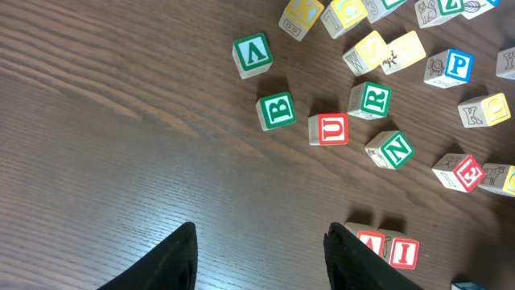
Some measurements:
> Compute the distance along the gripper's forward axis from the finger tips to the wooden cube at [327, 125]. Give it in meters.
That'd be 0.166 m.
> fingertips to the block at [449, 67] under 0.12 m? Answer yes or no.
no
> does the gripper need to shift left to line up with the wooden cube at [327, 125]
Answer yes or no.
no
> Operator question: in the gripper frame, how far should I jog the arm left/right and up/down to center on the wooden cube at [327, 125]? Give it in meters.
Shift 0.067 m right and 0.022 m down.
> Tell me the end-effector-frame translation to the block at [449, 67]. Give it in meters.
Go 0.200 m right, 0.026 m up and 0.210 m forward.
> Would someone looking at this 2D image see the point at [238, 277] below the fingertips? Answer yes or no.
Yes.
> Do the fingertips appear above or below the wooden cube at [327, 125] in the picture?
In the picture, the fingertips are below the wooden cube at [327, 125].
